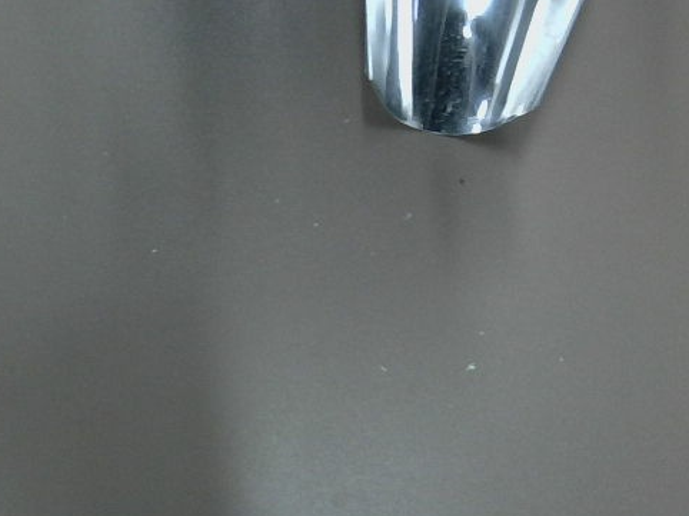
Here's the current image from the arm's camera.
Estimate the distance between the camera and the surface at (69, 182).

27.2cm

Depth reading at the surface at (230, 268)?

27.8cm

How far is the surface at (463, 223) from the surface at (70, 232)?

16.5cm

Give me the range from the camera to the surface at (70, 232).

27.3cm

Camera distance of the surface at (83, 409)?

27.7cm

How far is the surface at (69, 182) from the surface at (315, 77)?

11.0cm

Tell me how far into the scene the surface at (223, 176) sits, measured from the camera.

27.6cm

